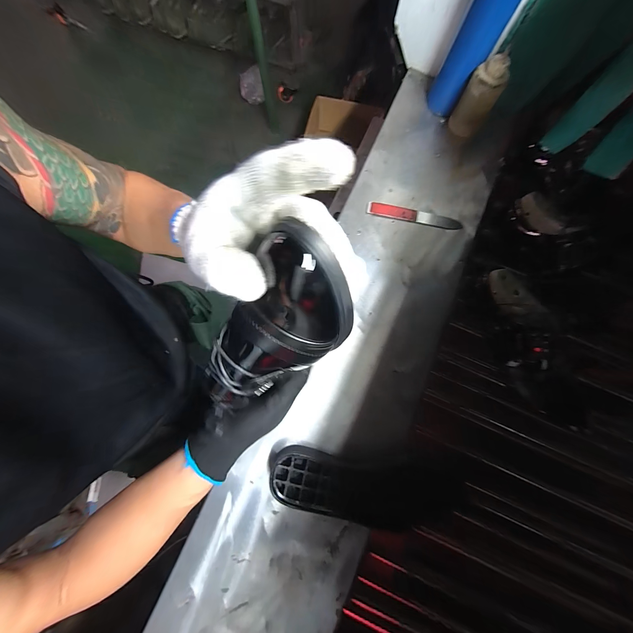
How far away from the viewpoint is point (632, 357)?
0.44m

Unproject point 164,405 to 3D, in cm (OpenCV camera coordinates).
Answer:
(-22.5, 13.2, 39.8)

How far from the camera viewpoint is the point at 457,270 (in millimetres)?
458

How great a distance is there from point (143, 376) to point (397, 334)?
366 mm

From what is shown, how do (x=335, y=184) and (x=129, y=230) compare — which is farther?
(x=129, y=230)

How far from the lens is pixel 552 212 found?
427 mm

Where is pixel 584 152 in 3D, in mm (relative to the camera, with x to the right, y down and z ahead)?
(447, -274, 447)

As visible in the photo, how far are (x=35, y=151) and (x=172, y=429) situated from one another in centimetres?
38.5

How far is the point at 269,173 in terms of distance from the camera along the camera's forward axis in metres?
0.15

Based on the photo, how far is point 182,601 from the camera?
14.25 inches

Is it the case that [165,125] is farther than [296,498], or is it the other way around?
[165,125]

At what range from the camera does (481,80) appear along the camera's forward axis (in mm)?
424

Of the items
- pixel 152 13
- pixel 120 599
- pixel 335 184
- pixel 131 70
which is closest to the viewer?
pixel 335 184

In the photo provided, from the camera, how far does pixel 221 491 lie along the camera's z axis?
15.67 inches

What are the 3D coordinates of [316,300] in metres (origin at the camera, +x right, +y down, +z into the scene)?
(0.000, -0.013, 0.209)

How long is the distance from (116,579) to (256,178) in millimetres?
437

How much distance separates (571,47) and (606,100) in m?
0.10

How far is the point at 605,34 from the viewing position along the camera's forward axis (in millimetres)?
387

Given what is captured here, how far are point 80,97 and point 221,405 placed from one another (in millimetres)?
2337

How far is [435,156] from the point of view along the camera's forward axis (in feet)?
1.66

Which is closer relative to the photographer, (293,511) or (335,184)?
(335,184)

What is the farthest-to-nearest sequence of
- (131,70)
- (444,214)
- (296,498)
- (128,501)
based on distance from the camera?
(131,70)
(444,214)
(296,498)
(128,501)

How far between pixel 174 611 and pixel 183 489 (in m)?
0.21
